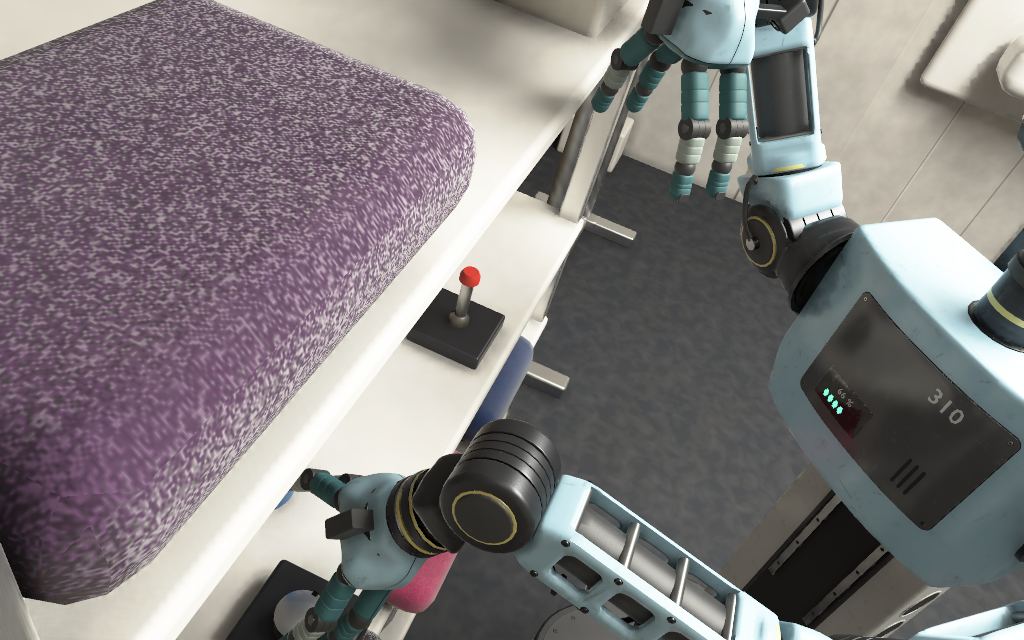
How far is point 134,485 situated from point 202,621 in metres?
0.540

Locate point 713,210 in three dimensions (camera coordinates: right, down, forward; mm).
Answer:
(825, -448, 3132)

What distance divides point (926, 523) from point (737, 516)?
1.338 m

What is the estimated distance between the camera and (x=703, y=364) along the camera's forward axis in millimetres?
2422

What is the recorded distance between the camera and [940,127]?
2793 mm

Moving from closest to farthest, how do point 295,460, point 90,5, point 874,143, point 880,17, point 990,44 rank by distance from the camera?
1. point 295,460
2. point 90,5
3. point 990,44
4. point 880,17
5. point 874,143

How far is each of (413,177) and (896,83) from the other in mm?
2915

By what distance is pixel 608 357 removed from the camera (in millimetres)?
2341

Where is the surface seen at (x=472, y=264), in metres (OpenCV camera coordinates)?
(-0.058, -0.082, 1.126)

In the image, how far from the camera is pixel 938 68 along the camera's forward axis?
2569 mm

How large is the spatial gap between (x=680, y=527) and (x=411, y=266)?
1.666 metres

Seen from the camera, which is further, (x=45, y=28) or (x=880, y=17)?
(x=880, y=17)

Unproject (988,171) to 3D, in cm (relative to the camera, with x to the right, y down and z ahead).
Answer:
(175.8, -54.8, 282.3)

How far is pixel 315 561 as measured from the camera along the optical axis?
741mm

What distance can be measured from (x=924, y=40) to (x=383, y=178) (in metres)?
2.900

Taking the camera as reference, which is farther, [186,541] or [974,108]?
[974,108]

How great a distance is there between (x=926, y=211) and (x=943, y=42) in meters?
0.693

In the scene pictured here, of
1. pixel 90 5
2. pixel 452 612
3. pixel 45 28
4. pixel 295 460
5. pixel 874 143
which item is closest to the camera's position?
pixel 295 460

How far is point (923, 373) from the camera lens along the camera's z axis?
70.2 centimetres

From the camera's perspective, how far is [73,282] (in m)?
0.243

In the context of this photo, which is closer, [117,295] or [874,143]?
[117,295]

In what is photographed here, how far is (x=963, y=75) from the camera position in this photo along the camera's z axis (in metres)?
2.555

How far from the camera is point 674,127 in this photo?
10.315 feet
